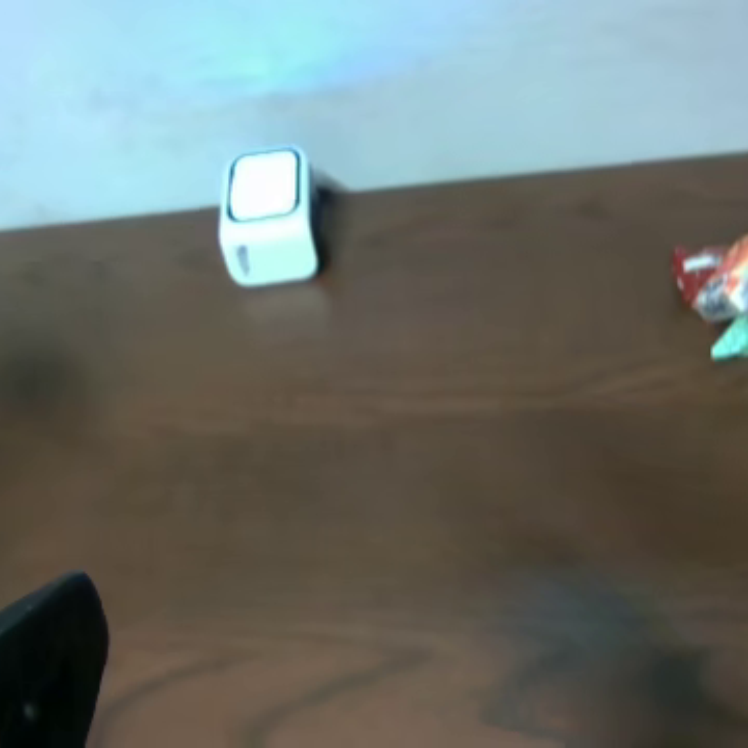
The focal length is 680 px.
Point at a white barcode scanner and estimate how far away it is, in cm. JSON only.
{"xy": [269, 239], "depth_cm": 62.3}
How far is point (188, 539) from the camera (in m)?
0.47
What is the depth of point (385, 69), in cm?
66.9
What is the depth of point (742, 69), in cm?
65.1
